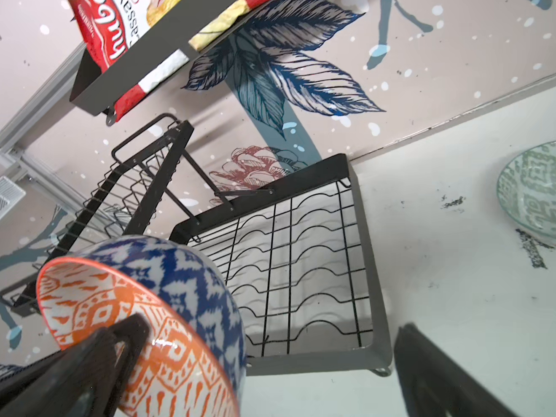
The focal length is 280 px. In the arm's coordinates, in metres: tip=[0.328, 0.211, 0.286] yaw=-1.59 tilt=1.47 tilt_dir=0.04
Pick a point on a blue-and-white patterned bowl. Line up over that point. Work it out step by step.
Blue-and-white patterned bowl: pixel (173, 270)
Where the gripper would land: below the image
Gap right in the image: about -0.029 m
Gap up in the image: about 0.028 m
Image right, in the arm's axes = (cos(yaw), sin(yaw)) = (cos(-1.59), sin(-1.59)) = (-0.019, -1.000)
Image up, in the arm's axes = (-sin(yaw), cos(yaw)) = (1.000, -0.019)
Move = gap right * image right + gap up * image up = -0.029 * (-0.019, -1.000) + 0.028 * (1.000, -0.019) = (0.029, 0.028) m
Goal = tip + move = (0.328, 0.211) + (0.029, 0.028) = (0.357, 0.239) m
Distance to move = sqrt(0.029^2 + 0.028^2) = 0.040 m
Lined up before moving (within 0.02 m)? 0.040 >= 0.02, so no
